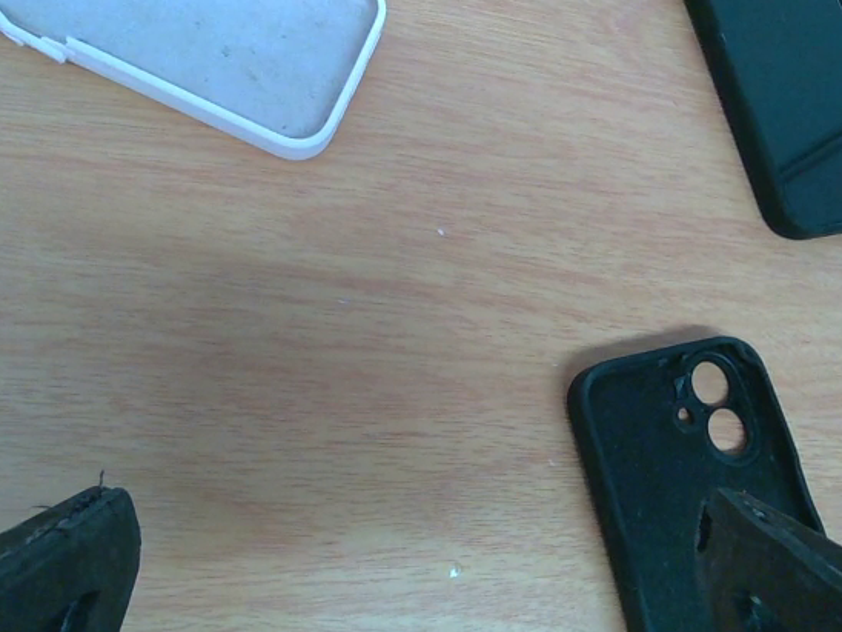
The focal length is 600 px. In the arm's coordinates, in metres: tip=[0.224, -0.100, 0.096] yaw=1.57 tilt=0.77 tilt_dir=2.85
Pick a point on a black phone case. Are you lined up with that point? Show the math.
Black phone case: pixel (652, 462)
Spot straight below the gripper: (338, 506)
Offset right in the image ≈ 0.104 m
Offset up in the image ≈ 0.014 m
Image right, in the arm's axes = (cos(yaw), sin(yaw)) = (cos(1.57), sin(1.57)) = (0.001, 1.000)
Image up, in the arm's axes = (-sin(yaw), cos(yaw)) = (-1.000, 0.001)
Move = offset right * image right + offset up * image up = 0.104 * (0.001, 1.000) + 0.014 * (-1.000, 0.001) = (-0.014, 0.104) m
Goal = tip + move = (0.224, -0.100) + (-0.014, 0.104) = (0.210, 0.004) m
Distance to move = sqrt((-0.014)^2 + 0.104^2) = 0.105 m
Lined up (within 0.02 m)? 0.105 >= 0.02, so no
